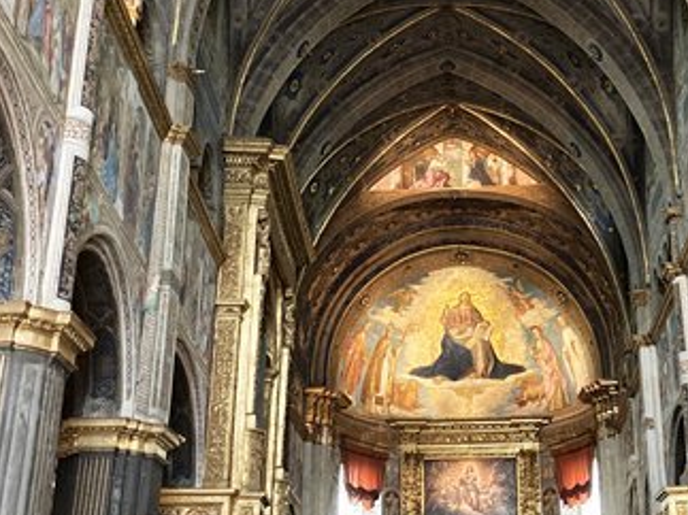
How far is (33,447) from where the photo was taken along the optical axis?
39.0ft

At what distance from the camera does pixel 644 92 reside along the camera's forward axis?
24459 mm

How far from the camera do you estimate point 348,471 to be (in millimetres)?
36919

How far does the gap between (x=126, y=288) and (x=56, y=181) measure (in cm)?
333

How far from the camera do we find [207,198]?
22.3 meters

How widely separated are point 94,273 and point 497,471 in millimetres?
24590

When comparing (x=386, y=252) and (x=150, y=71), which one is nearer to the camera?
(x=150, y=71)

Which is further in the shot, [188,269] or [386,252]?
[386,252]

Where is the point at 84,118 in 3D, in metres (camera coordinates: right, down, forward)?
(-3.08, -1.66, 13.60)

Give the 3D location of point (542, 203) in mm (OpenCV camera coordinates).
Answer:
(6284, -1723, 35455)

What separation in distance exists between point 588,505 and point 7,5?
28.4 m

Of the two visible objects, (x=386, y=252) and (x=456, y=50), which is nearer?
(x=456, y=50)

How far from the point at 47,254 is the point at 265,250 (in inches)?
438

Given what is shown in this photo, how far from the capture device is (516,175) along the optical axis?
35734 millimetres

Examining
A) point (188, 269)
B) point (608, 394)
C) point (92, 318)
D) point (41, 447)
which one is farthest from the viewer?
point (608, 394)

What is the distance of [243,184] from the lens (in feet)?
77.3

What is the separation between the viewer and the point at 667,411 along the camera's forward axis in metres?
25.0

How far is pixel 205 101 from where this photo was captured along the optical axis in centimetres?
2209

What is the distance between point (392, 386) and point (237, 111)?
666 inches

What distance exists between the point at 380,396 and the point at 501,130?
10890 mm

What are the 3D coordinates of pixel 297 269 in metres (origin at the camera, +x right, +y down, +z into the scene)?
(-1.21, 0.30, 29.75)

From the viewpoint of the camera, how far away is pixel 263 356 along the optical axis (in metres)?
24.3

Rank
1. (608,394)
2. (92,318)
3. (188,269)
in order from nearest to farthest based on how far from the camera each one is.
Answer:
(92,318), (188,269), (608,394)
